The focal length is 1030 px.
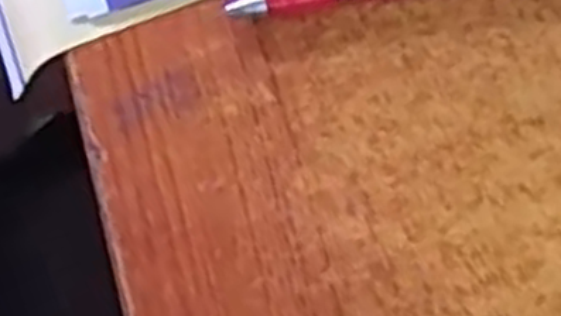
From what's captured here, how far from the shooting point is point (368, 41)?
1.253 feet

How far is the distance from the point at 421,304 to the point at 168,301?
0.282ft

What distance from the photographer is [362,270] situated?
1.159 feet

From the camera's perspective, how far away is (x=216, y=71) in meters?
0.384

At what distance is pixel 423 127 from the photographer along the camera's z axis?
0.367 meters

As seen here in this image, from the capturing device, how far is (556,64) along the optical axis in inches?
14.50

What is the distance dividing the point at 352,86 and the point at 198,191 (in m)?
0.067

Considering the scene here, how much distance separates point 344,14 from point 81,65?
99mm

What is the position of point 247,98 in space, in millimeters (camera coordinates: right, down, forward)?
(-11, -22, 378)

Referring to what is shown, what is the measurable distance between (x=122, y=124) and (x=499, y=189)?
0.454 ft

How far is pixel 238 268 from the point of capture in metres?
0.356

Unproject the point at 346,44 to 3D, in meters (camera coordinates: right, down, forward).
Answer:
(0.025, -0.042, 0.383)

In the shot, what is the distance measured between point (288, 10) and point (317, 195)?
0.072m

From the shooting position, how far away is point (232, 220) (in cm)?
36.4

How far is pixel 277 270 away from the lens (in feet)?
1.165

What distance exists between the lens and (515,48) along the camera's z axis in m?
0.373

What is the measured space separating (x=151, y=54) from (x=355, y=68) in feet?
0.249

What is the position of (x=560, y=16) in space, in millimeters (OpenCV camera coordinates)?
(104, -53, 375)
